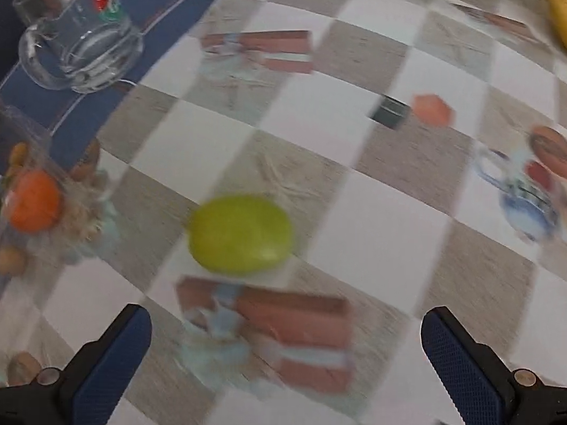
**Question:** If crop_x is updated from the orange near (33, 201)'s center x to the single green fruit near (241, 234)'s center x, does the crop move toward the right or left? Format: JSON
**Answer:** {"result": "right"}

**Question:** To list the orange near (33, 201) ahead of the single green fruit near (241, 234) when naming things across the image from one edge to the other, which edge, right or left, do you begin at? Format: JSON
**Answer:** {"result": "left"}

